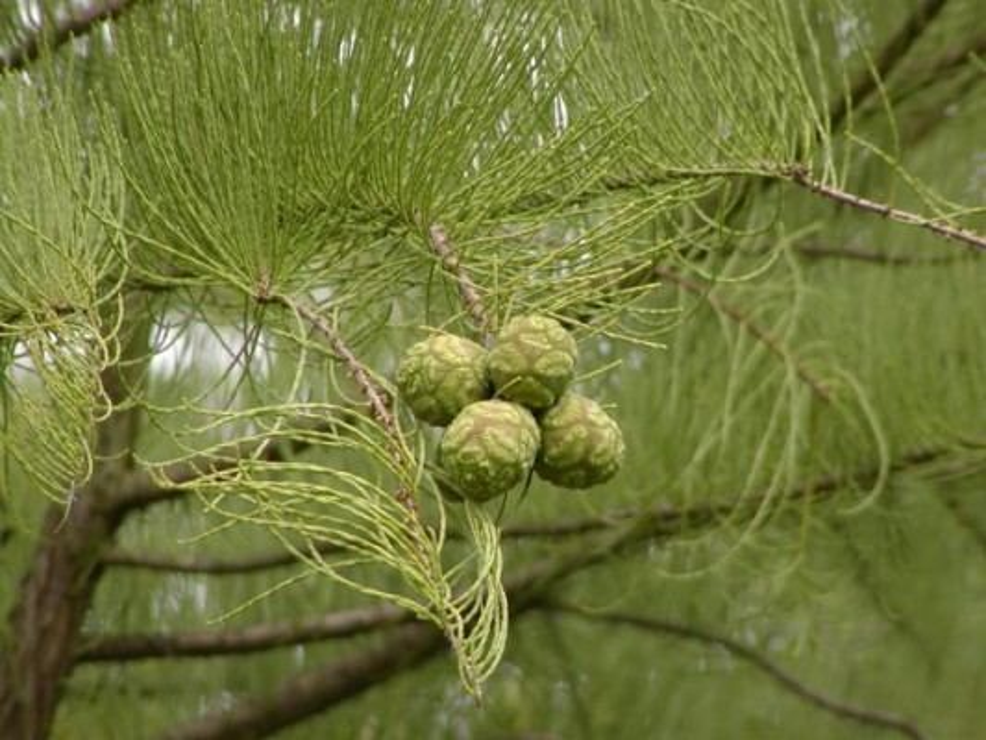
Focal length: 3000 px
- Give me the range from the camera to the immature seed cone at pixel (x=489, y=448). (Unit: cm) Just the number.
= 73.8
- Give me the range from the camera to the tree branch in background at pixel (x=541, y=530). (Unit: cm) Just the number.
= 128.7
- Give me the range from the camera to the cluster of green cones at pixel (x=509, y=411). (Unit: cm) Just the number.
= 74.8
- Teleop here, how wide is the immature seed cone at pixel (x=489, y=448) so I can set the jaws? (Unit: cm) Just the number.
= 2.3
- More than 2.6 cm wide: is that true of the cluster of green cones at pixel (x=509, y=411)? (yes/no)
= Yes.
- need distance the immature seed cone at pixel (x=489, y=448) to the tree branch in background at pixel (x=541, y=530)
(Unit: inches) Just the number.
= 21.7
